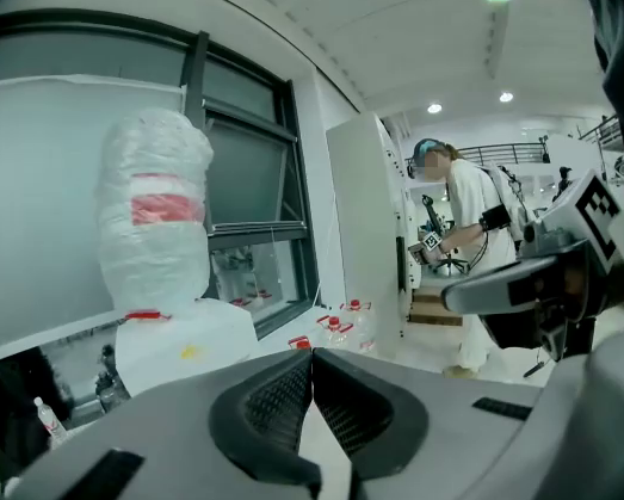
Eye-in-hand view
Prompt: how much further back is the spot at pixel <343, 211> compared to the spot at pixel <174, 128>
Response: 3.9 feet.

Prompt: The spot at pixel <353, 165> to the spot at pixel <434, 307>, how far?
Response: 6.4 feet.

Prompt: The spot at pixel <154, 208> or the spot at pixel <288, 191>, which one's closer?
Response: The spot at pixel <154, 208>.

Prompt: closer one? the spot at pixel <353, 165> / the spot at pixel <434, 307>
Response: The spot at pixel <353, 165>.

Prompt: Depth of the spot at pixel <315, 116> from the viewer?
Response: 5.0 feet.

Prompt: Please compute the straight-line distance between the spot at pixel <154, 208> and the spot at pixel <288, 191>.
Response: 5.0 feet.

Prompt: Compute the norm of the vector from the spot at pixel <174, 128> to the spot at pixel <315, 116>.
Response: 5.3 feet.

